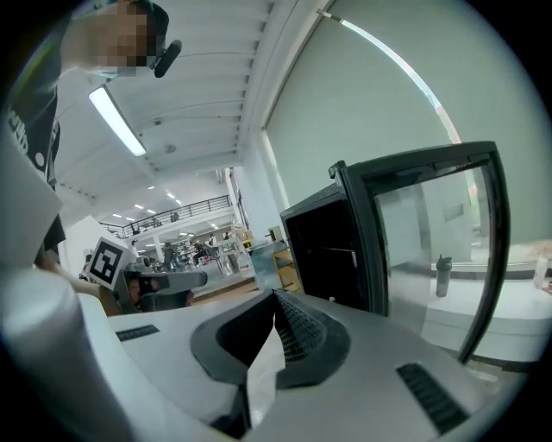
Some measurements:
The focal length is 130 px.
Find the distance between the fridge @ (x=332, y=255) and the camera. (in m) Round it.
0.5 metres
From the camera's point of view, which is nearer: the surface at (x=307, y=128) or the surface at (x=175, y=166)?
The surface at (x=307, y=128)
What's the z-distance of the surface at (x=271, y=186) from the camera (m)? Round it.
1.9 metres
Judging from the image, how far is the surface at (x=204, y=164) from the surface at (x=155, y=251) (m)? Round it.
3.3 metres
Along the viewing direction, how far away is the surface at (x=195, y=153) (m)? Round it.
2.3 metres
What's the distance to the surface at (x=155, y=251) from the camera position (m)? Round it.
3.3 metres
